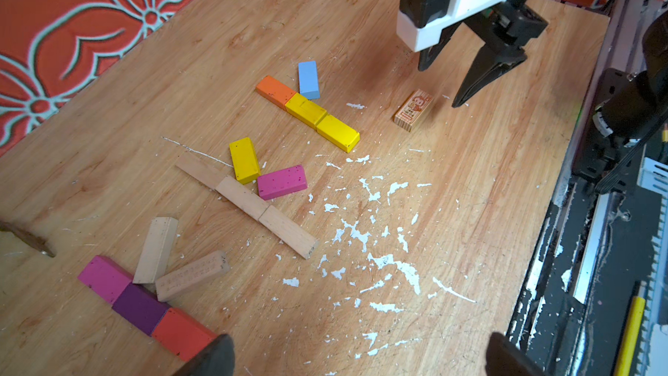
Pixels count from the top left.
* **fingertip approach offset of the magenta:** 15.9 centimetres.
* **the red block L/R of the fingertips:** Left.
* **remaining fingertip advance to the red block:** 11.5 centimetres.
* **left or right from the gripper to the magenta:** Left.
